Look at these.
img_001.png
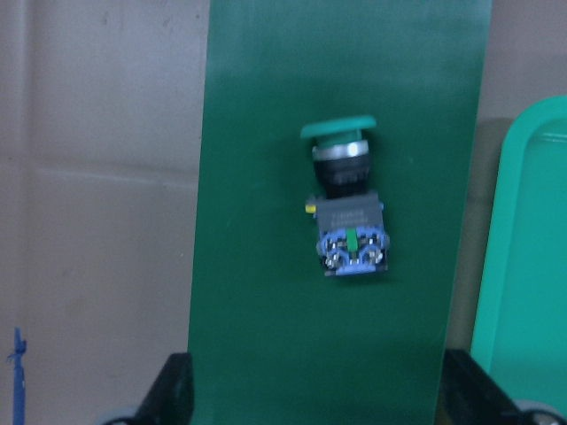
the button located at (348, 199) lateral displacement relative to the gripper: right by 2.1 cm
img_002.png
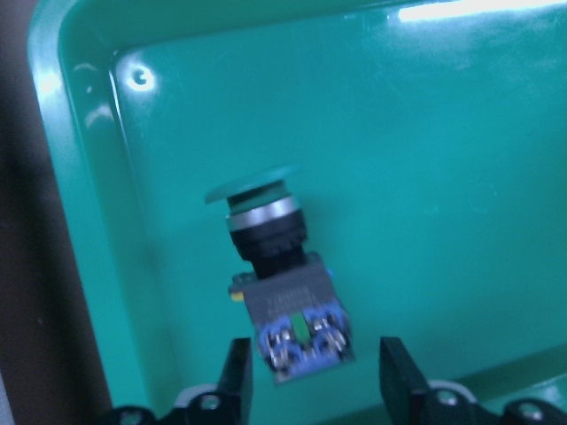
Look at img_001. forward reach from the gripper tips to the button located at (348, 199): 6.3 cm
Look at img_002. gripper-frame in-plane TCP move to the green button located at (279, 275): left by 1.5 cm; up by 3.3 cm
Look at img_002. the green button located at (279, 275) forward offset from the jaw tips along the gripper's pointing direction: 0.9 cm
